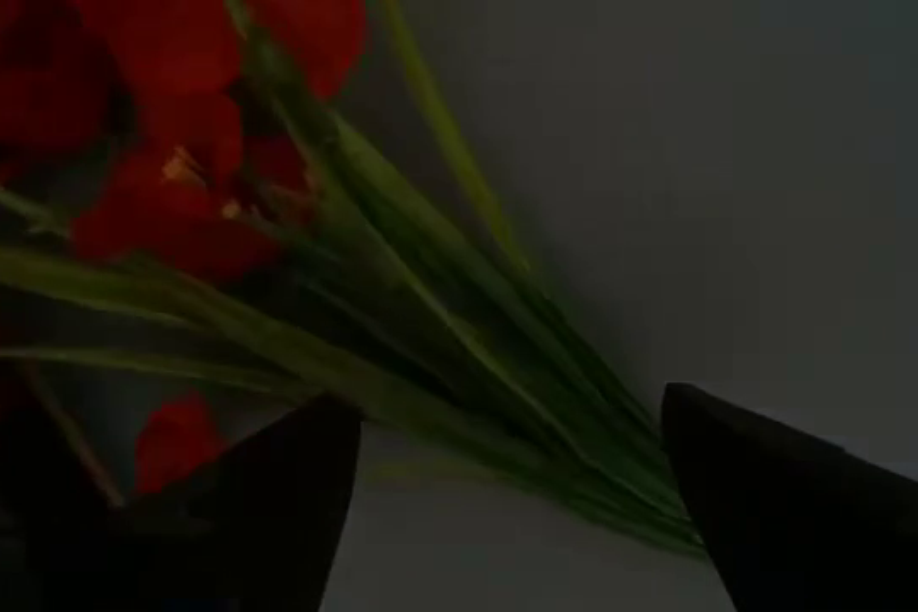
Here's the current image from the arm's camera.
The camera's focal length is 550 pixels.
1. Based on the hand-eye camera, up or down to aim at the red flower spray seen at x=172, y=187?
Up
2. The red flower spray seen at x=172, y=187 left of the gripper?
Yes
